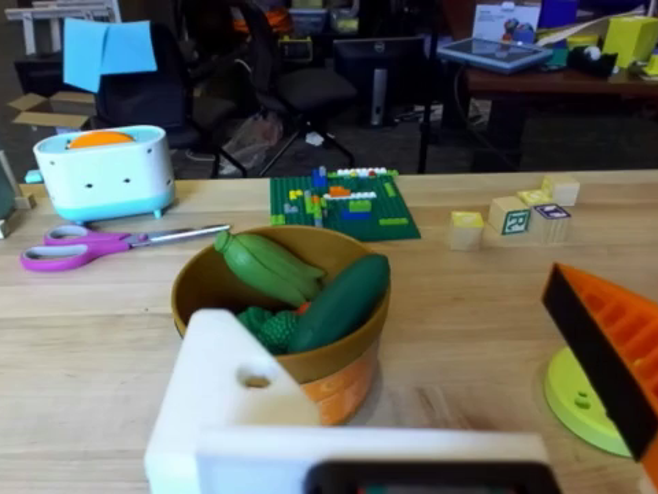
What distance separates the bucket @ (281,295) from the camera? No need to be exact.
about 0.37 m
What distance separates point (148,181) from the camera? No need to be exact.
about 0.57 m
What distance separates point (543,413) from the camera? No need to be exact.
about 0.36 m
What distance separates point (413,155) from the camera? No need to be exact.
about 2.86 m
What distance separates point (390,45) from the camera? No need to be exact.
about 2.95 m
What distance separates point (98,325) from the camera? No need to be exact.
about 0.44 m
